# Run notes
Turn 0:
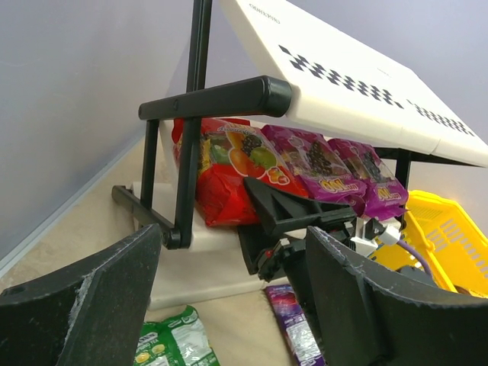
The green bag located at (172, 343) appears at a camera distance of 0.443 m.
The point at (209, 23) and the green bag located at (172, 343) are 0.438 m apart.
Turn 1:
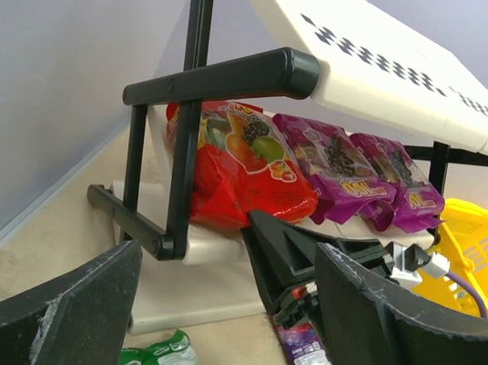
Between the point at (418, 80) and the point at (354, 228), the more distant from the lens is the point at (354, 228).
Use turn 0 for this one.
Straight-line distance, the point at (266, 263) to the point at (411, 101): 0.298 m.
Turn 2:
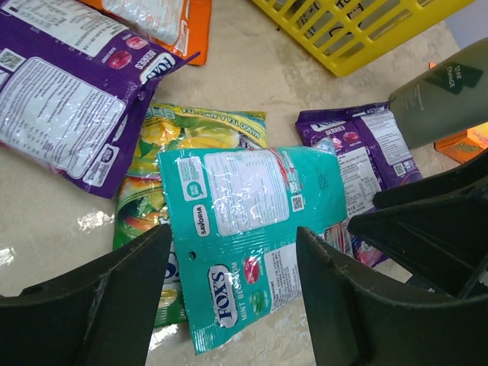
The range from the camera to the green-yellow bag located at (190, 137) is 0.212 m.
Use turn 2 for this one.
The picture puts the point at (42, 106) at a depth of 0.180 m.
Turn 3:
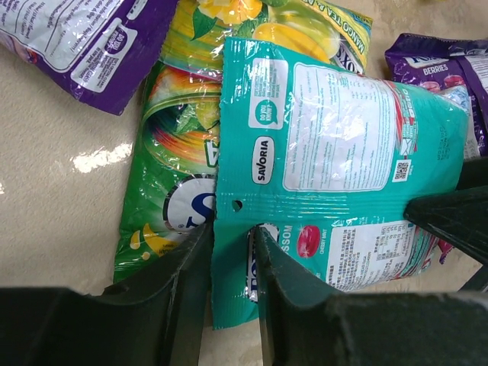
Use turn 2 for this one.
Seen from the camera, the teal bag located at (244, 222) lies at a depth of 0.212 m.
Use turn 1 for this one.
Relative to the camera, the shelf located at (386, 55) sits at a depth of 0.328 m.
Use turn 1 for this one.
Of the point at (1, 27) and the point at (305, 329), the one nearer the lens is the point at (1, 27).
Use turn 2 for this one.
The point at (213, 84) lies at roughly 0.276 m from the camera.
